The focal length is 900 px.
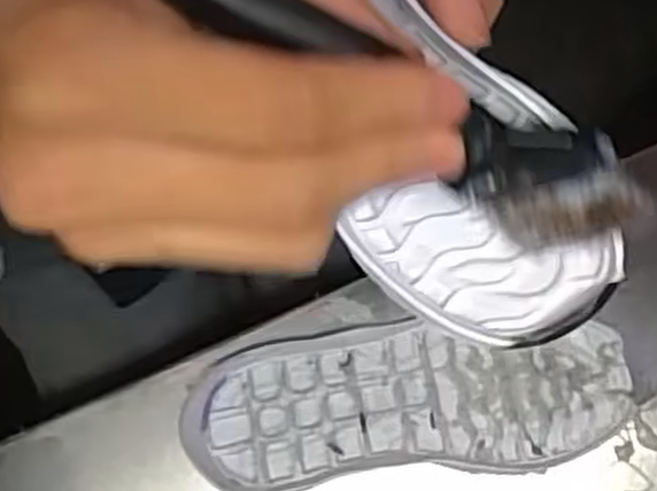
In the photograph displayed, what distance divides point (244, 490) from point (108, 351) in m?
0.219

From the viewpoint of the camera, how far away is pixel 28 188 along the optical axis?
178 millimetres

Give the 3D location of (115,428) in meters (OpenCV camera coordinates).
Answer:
(-0.104, 0.090, 0.447)

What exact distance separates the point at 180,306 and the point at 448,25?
0.382m

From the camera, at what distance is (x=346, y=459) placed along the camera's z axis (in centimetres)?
42.8

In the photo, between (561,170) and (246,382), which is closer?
(561,170)

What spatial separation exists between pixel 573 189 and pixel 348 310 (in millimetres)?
234

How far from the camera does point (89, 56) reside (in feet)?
0.557

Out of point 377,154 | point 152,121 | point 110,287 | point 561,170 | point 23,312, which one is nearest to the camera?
point 152,121

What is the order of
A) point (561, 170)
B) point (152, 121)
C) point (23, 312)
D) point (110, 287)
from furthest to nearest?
point (23, 312) → point (110, 287) → point (561, 170) → point (152, 121)

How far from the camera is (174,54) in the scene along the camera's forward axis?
0.175 meters

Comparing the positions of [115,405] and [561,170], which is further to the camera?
[115,405]

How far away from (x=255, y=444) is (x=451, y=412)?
9.6 cm

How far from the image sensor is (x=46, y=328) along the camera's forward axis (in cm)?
61.8

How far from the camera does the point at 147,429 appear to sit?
448 mm

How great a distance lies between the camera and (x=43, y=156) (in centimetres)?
17.5

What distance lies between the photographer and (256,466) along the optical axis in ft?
1.418

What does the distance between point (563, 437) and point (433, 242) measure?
8.44 inches

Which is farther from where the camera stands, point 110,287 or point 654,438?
point 110,287

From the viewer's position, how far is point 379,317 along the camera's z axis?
452 mm

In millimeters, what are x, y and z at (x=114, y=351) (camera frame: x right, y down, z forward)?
(-142, 71, 609)

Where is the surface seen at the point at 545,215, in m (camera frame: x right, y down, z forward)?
(0.058, -0.008, 0.238)

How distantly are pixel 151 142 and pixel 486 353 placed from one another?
29.8 centimetres
